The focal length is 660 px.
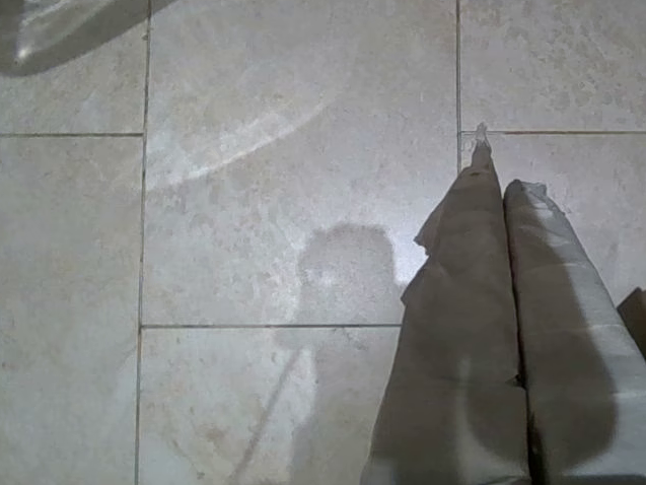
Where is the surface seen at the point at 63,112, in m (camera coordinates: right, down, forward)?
(-0.269, -0.139, 0.755)

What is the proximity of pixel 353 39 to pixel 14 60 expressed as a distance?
1.185 ft

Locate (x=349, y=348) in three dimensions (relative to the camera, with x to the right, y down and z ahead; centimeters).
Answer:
(3.0, 10.9, 69.3)

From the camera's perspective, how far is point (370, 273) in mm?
694

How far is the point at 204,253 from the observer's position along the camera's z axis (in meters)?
0.722

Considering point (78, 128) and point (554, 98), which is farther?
point (78, 128)

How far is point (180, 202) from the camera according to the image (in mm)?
729

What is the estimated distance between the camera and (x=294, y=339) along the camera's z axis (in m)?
0.702

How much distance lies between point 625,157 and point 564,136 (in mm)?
69

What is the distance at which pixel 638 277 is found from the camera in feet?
2.128

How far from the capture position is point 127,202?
29.06 inches

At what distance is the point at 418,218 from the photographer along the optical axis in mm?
690

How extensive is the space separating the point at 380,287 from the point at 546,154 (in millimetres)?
224

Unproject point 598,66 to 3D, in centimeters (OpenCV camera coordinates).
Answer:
(29.5, -19.0, 66.8)

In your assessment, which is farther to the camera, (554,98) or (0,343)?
(0,343)

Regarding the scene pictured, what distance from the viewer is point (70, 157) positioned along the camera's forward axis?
0.751 meters

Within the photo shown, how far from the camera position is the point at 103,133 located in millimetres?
747

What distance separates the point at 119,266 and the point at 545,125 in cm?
47.0

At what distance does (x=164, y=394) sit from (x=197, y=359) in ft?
0.157

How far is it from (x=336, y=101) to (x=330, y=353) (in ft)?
0.867
